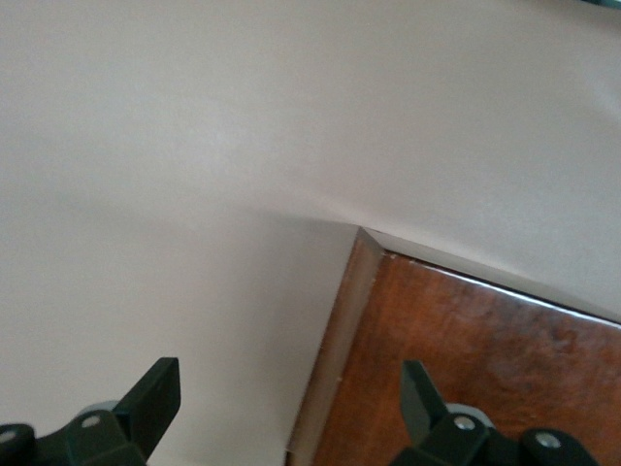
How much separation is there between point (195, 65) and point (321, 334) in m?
0.401

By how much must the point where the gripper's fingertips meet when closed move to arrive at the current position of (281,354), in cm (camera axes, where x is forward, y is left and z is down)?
(36.9, 3.5, 10.4)

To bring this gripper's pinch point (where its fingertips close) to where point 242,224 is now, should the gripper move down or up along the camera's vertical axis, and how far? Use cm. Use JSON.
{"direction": "up", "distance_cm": 7.9}

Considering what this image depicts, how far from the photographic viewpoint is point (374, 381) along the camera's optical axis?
309 millimetres

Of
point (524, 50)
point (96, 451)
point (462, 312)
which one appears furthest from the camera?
point (524, 50)

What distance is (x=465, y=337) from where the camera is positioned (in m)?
0.302

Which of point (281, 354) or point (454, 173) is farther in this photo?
point (281, 354)

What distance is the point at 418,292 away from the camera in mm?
299

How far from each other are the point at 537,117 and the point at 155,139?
19.88 inches

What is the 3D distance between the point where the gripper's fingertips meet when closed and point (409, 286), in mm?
162

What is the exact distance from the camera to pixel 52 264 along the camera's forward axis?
53.1 centimetres

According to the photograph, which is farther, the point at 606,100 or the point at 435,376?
the point at 606,100

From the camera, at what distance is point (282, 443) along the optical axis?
1.798 feet

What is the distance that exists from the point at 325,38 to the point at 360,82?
0.071 m

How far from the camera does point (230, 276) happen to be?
523 mm

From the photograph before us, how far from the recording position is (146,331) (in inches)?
21.12

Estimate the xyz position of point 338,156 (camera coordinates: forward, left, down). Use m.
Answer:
(0.500, -0.033, -0.107)

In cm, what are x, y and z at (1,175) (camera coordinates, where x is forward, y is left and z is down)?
(51.9, 43.4, -8.6)

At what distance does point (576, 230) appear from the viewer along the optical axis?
0.499 metres

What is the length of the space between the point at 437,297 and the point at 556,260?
0.309m

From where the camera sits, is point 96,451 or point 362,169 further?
point 362,169

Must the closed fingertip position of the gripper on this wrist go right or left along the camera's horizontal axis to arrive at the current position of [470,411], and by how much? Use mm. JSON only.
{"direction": "right", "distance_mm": 70}

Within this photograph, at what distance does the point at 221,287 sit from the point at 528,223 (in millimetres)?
426

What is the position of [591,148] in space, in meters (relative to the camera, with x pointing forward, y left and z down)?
(0.487, -0.363, -0.117)

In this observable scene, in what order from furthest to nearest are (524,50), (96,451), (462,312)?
1. (524,50)
2. (462,312)
3. (96,451)

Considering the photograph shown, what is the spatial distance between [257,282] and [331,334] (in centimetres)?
13.1

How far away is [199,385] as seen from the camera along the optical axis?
0.543 metres
